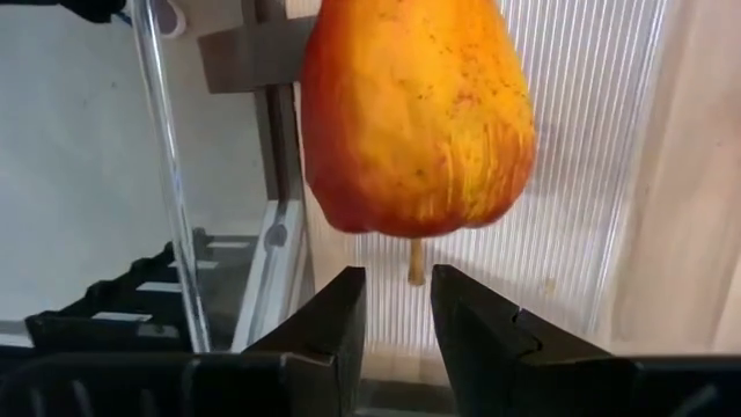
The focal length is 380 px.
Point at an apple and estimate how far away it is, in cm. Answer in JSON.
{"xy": [413, 116], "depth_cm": 8.5}
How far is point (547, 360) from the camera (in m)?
0.056
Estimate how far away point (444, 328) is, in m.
0.094
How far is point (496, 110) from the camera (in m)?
0.090
